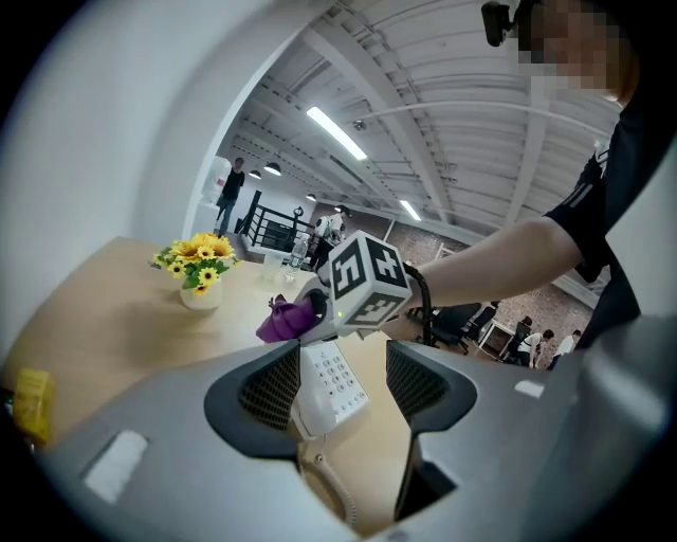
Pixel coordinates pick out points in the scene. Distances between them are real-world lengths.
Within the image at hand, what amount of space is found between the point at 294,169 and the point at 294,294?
5.800 metres

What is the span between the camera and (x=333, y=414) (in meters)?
0.206

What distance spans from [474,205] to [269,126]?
5387 mm

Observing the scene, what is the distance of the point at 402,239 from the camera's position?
16.363 ft

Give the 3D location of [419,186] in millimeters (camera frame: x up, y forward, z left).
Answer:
(1981, 3497, -1946)

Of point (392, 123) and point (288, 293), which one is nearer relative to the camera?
point (288, 293)

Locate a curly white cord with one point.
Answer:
(342, 493)

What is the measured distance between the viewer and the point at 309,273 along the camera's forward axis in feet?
3.193

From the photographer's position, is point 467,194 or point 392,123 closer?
point 392,123

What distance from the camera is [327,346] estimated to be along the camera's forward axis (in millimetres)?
334

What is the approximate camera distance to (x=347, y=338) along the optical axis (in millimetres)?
495

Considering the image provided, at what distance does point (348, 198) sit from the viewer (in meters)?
5.720

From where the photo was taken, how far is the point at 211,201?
1.275 m

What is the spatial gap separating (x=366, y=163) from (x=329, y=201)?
2.320m

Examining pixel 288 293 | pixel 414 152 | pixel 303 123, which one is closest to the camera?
pixel 288 293

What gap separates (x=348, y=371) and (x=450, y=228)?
17.191ft

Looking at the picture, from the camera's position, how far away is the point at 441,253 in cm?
426.4

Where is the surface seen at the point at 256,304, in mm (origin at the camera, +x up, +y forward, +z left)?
(-118, 457, 262)
